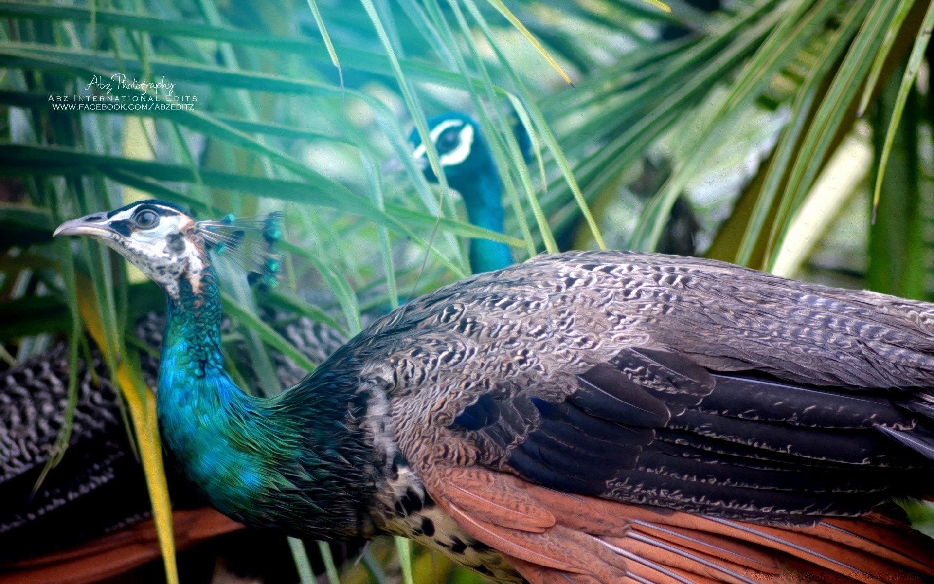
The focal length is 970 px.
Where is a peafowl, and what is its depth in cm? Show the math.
Position in the image: (471, 178)
Edges: (448, 113), (502, 266)
Span in the image = √((502 − 448)² + (266 − 113)²) = 162 px
Actual span ≈ 12.0 cm
Depth = focal length × actual span / span in the image = 970 × 12.0 / 162 = 71.9 cm
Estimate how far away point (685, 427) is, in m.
0.403
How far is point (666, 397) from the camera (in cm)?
40.7
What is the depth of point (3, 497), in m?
0.570
